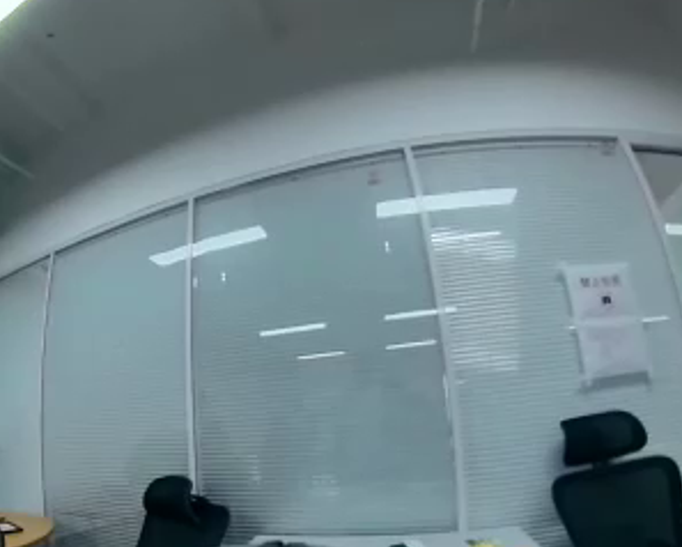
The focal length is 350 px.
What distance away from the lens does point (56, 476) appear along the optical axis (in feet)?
4.162

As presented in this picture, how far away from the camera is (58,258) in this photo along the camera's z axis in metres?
1.841

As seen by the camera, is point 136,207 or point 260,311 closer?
point 260,311

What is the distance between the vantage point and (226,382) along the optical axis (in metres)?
1.355

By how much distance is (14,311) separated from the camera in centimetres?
176.4

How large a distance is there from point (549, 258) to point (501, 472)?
881 mm

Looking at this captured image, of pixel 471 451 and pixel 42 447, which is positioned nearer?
pixel 471 451

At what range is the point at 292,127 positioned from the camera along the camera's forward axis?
6.146ft

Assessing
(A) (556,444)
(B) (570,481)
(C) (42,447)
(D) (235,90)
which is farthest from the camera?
(D) (235,90)

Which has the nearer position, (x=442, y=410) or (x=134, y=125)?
(x=442, y=410)

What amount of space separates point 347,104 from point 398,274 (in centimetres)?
102.7

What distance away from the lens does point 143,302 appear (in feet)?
5.196

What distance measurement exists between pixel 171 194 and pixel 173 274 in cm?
51.6

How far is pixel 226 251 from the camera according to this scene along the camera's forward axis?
5.297 feet

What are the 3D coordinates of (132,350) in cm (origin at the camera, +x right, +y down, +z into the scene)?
(-102.8, 33.8, 148.7)

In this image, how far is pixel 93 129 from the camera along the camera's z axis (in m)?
2.275

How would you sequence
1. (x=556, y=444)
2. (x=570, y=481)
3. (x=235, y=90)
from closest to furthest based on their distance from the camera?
(x=570, y=481)
(x=556, y=444)
(x=235, y=90)

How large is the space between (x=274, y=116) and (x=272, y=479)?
6.091ft

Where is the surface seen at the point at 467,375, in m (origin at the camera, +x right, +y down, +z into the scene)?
(0.487, 0.367, 1.255)

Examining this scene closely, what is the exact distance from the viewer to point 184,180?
73.12 inches

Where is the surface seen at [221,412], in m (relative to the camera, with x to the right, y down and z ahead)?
(-0.499, 0.570, 1.305)

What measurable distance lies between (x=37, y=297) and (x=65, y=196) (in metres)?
0.758

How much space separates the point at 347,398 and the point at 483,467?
57.7 cm
